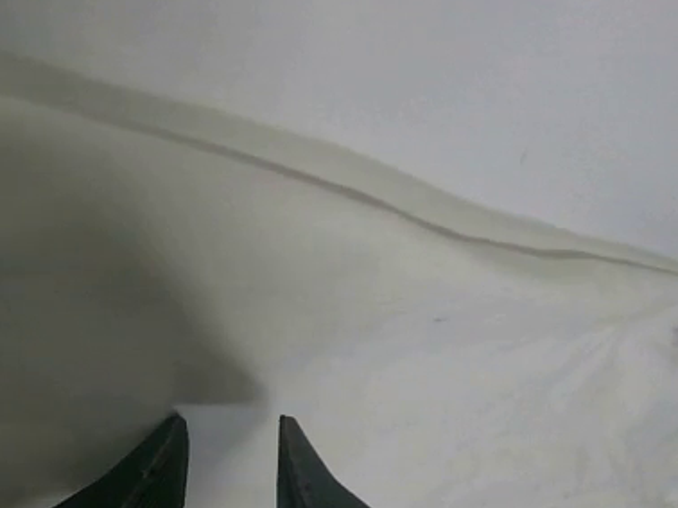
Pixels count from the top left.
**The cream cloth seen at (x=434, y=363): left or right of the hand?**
right

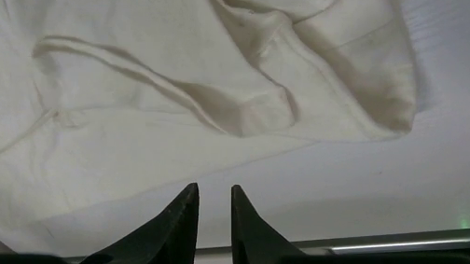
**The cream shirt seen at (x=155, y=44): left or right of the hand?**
left

